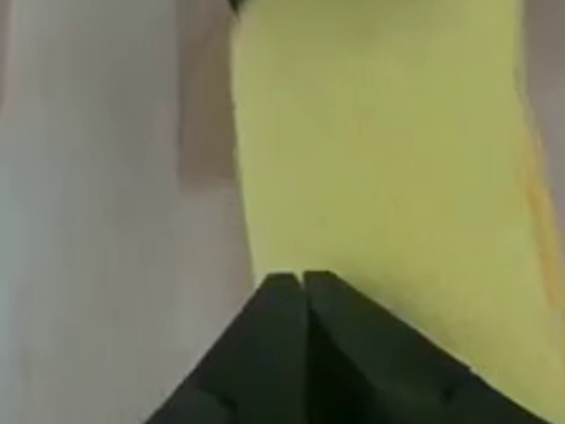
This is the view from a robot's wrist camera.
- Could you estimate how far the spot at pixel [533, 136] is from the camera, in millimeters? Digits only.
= 169
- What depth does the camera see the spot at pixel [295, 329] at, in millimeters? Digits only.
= 86
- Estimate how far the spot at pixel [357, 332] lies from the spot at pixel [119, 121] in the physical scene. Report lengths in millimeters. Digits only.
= 116
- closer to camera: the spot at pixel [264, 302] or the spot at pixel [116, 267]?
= spot at pixel [264, 302]
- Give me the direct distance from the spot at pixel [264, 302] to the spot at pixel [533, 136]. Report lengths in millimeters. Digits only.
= 95
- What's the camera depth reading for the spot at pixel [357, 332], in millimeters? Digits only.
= 86
